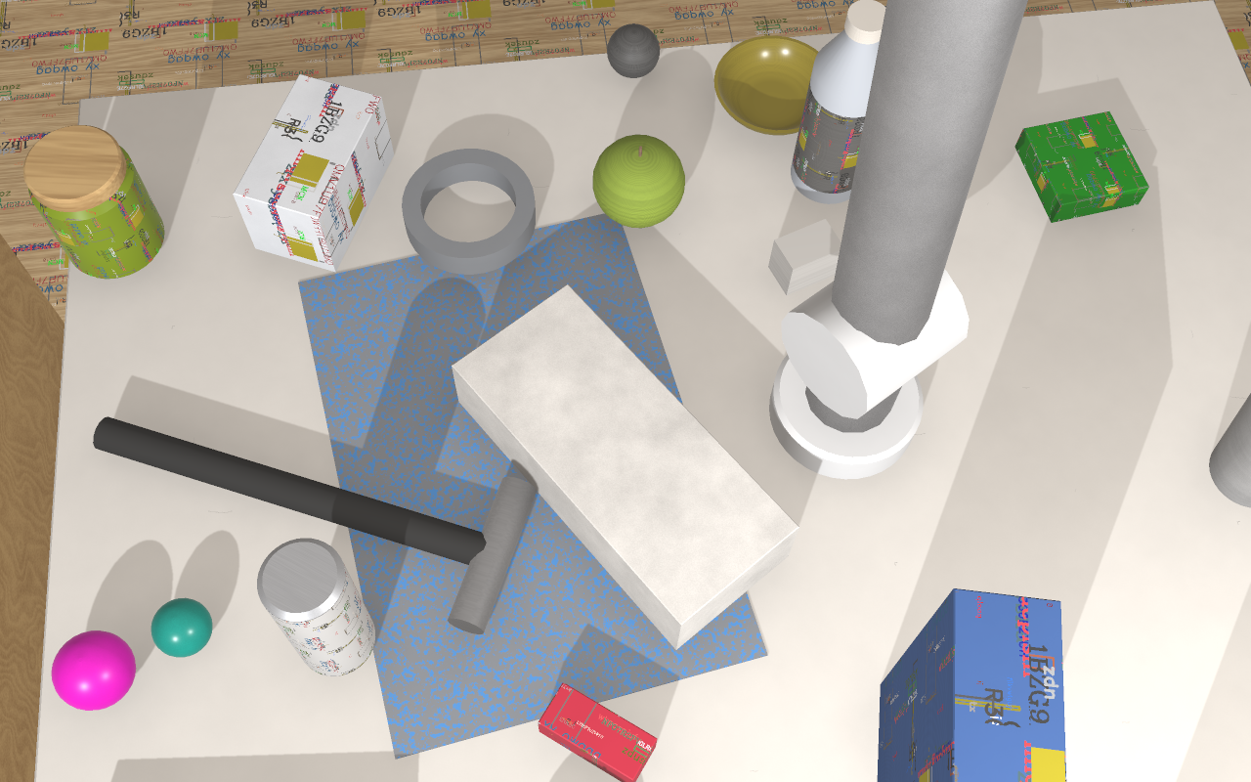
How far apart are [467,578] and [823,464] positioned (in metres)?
0.269

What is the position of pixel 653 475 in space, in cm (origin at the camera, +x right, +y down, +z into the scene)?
(1.9, 5.8, 91.5)

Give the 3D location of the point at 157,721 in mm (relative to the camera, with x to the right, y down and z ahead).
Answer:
(-315, 223, 893)

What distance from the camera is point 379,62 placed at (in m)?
2.037

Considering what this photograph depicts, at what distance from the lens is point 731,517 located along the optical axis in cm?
90.2

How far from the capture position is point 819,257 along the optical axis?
1.025 m

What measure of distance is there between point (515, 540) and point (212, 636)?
0.719ft

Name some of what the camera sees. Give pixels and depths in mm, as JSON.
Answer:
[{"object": "bowl", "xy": [765, 83], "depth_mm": 1145}, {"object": "box", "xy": [597, 734], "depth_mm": 866}]

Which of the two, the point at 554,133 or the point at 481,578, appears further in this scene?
the point at 554,133

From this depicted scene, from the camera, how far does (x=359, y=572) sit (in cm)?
94.2

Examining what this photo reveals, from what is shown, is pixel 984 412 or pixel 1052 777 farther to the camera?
pixel 984 412

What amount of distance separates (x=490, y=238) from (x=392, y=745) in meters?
0.391

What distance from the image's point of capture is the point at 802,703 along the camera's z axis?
0.908 m

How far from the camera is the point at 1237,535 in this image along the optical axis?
971 mm

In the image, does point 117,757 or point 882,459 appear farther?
point 882,459

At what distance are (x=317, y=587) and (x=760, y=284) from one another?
44.2cm

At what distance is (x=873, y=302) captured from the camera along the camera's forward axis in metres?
0.812

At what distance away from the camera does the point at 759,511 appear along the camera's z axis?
35.61 inches
